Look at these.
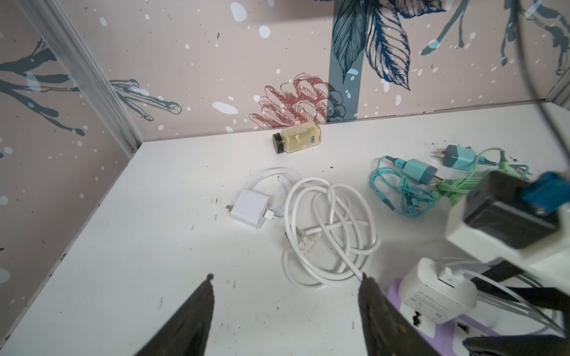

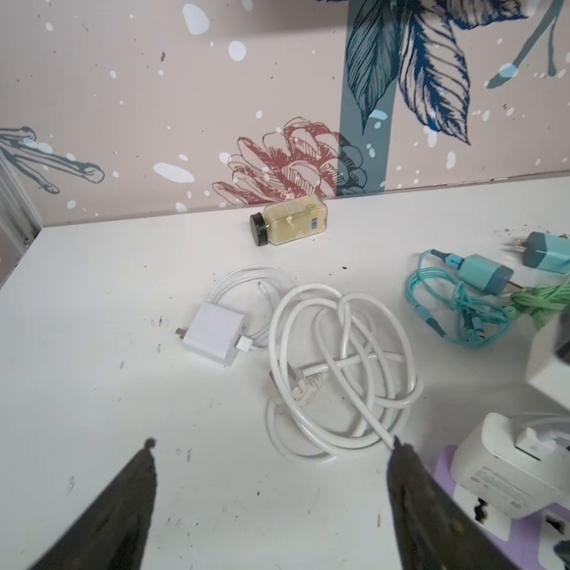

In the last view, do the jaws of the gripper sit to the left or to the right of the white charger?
left

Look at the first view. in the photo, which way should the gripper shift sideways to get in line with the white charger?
right

